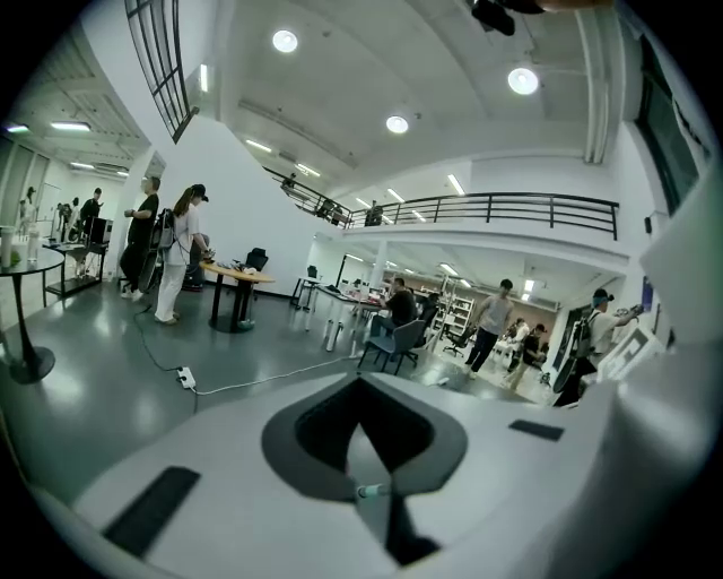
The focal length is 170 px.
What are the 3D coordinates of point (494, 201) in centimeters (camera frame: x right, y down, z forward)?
(284.7, -189.5, 289.4)

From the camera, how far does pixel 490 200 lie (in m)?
2.959

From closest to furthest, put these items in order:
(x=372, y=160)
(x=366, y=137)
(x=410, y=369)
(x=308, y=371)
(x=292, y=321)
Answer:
(x=308, y=371) < (x=410, y=369) < (x=292, y=321) < (x=366, y=137) < (x=372, y=160)

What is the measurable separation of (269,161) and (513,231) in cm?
806.9

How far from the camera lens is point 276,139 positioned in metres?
4.447

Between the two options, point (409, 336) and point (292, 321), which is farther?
point (292, 321)

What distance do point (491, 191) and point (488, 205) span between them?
18.55 inches

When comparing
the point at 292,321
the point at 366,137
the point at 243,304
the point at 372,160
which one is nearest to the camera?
the point at 243,304

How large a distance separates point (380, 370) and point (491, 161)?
520.1 centimetres

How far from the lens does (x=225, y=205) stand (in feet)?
9.013

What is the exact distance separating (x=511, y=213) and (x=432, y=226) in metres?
1.756

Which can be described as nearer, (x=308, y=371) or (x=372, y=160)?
(x=308, y=371)

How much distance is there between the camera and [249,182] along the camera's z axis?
2.973 meters

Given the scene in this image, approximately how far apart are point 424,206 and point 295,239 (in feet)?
11.777

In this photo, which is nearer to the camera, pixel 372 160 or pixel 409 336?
pixel 409 336

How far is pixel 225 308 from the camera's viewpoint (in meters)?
2.291

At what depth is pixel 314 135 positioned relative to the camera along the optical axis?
4160 mm

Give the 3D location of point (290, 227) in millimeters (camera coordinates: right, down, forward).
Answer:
(-1801, -1563, 3988)

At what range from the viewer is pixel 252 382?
1145 mm

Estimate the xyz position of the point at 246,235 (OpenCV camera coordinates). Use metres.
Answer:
(-2.537, -1.186, 3.246)

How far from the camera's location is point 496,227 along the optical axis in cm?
253.0

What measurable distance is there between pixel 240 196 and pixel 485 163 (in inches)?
227.39

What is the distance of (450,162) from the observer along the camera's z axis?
3.543 metres
